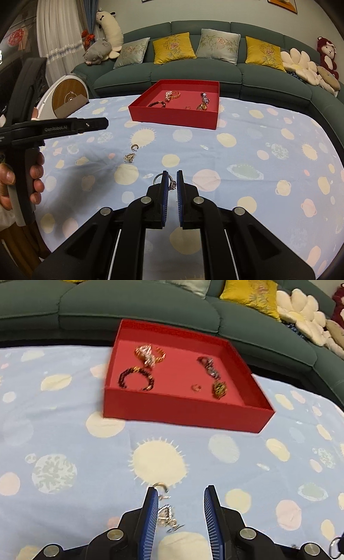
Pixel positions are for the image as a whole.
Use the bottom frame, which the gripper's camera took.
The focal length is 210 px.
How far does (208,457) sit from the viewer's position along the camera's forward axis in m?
0.263

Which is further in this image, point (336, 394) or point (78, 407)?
point (336, 394)

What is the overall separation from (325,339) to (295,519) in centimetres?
178.7

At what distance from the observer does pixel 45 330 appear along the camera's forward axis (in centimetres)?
76.2

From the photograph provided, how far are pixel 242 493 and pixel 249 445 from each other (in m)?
0.087

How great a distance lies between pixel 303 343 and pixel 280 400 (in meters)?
0.930

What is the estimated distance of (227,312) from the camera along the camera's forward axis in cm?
95.4

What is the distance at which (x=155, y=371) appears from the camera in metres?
0.372

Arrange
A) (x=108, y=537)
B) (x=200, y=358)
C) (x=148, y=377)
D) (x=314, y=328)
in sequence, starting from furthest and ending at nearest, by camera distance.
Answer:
(x=314, y=328) → (x=200, y=358) → (x=148, y=377) → (x=108, y=537)

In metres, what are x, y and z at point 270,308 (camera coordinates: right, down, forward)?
(0.615, -0.734, 1.139)

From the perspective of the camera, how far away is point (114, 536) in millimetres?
75

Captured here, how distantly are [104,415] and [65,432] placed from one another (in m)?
0.053

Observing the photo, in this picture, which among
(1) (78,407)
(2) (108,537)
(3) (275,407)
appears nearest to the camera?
(2) (108,537)

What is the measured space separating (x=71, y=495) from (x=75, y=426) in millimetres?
91

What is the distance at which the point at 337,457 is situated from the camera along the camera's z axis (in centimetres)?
35.1

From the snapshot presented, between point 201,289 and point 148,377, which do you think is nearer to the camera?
point 148,377

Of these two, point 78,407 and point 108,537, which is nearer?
point 108,537

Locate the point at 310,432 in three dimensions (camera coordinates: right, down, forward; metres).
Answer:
(0.286, 0.019, 0.379)

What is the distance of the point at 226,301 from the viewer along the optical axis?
1107 mm

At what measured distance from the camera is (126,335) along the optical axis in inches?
16.43

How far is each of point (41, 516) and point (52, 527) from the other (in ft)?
0.050

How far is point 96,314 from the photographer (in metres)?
0.750

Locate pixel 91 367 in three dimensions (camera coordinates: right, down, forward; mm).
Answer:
(-135, -89, 334)
